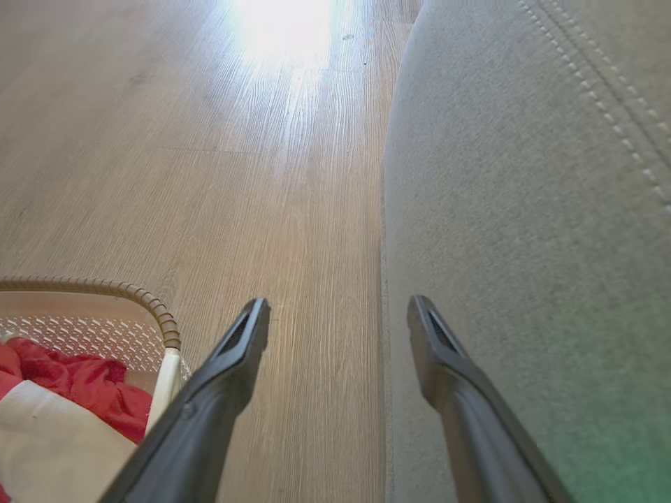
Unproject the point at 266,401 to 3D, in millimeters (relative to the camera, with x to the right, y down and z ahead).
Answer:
(-71, 156, 358)

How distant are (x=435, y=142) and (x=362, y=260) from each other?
0.26m

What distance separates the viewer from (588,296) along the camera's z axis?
0.334 feet

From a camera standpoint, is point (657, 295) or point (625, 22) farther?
point (625, 22)

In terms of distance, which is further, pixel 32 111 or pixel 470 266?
pixel 32 111

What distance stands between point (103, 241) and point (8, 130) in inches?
13.80

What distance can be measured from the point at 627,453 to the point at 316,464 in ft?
0.99

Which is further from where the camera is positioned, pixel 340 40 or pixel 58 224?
pixel 340 40

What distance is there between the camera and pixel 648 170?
94 mm

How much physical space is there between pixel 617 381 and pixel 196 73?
2.675ft

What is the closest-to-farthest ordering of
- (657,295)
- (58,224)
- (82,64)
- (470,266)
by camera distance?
(657,295) < (470,266) < (58,224) < (82,64)

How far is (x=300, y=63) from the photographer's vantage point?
0.74 meters

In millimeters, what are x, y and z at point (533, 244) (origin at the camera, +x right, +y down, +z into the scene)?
(73, -3, 127)

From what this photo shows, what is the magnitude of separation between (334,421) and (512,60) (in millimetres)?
334

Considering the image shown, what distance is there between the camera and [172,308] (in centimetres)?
40.8

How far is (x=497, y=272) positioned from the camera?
0.14 metres

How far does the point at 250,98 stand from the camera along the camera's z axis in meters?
0.66

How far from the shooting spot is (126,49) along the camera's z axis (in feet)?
2.46

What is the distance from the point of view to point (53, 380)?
0.910ft

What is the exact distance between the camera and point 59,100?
0.63m

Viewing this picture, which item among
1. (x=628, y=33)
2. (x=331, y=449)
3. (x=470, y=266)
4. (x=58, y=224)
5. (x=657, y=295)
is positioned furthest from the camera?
(x=58, y=224)

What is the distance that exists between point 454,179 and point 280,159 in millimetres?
418

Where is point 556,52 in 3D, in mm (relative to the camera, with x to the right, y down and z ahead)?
(89, -81, 137)
